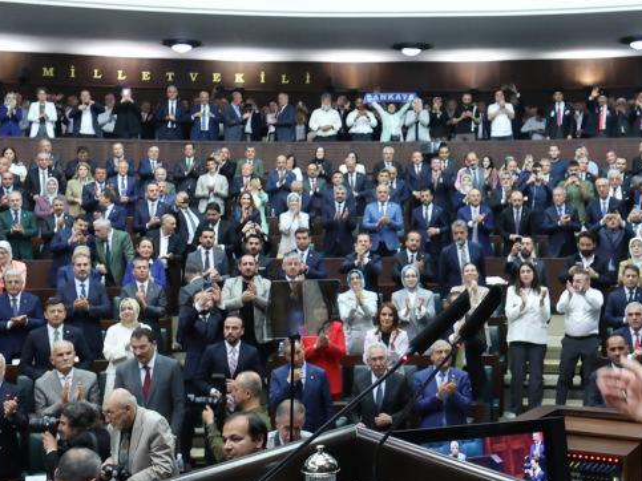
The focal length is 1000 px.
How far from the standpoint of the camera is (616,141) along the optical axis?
41.6 feet

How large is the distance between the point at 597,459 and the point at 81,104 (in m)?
8.70

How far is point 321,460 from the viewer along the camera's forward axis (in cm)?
174

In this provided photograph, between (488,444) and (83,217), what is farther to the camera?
(83,217)

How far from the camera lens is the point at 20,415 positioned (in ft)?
16.1

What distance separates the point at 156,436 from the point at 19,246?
419cm

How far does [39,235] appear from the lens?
8.56m

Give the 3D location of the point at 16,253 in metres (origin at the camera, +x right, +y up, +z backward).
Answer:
(-2.56, -0.10, -8.16)

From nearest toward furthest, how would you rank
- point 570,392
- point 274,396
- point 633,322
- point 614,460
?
1. point 614,460
2. point 274,396
3. point 633,322
4. point 570,392

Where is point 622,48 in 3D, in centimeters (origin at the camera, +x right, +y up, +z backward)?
(430, 276, -1552)

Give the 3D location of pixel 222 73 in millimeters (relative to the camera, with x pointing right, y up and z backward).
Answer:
(-1497, 2478, -15041)

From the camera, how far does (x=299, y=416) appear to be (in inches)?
196

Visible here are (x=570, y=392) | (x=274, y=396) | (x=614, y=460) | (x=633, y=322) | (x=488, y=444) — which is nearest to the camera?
(x=488, y=444)

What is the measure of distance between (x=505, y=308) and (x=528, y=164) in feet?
10.2

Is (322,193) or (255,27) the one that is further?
(255,27)

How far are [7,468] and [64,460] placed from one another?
2105 millimetres

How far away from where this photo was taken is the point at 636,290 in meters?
7.44

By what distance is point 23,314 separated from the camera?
20.4 feet

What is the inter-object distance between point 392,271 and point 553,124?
221 inches

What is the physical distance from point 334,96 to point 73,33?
3862mm

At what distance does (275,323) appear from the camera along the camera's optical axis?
13.8 feet

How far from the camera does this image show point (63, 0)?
12.2m

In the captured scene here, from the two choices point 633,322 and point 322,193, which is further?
point 322,193
